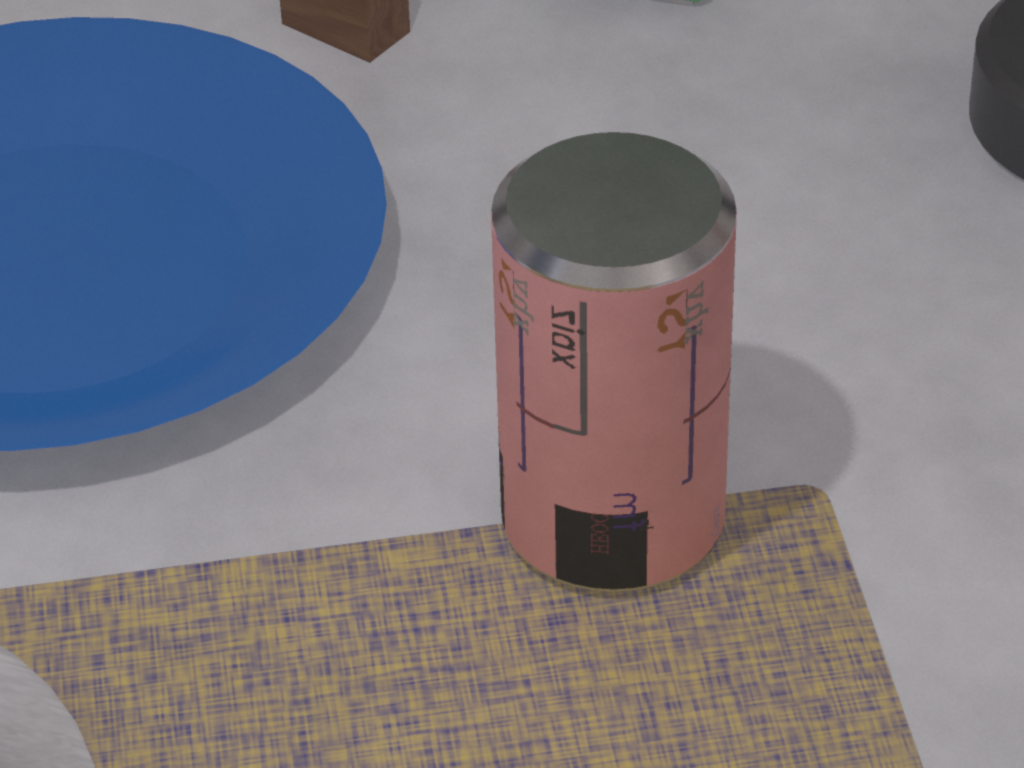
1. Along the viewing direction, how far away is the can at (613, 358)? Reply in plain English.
Maybe 78.6cm.
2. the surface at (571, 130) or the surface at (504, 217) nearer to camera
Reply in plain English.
Pretty sure it's the surface at (504, 217).
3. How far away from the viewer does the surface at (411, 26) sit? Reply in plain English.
106.3cm or so.
